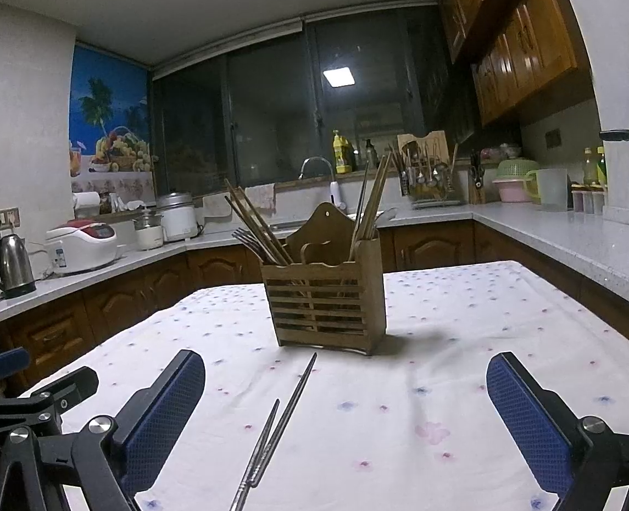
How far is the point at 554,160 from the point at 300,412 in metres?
1.758

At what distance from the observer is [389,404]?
0.937 ft

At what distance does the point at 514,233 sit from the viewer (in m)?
0.774

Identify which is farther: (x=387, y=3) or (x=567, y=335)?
(x=387, y=3)

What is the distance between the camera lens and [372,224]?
1.287 feet

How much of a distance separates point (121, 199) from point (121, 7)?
4.232 feet

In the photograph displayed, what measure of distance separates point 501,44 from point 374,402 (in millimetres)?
1582

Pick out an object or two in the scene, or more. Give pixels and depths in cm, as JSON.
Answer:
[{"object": "slatted wooden utensil holder", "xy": [326, 304], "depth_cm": 40.7}]

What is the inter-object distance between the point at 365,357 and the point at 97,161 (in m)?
2.197

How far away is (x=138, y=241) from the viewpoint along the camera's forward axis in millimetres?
1741

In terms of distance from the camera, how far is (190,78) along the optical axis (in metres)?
2.275

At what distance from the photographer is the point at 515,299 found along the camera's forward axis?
1.473ft

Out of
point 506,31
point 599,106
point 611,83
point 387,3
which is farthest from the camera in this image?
point 387,3

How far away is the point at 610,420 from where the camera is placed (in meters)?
0.163

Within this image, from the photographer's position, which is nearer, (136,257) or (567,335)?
(567,335)

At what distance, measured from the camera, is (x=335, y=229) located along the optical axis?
44.8 centimetres

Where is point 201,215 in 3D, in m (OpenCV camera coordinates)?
(-0.782, -0.271, 2.235)

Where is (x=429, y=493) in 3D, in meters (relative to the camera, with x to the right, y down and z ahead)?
(0.071, 0.156, 0.172)
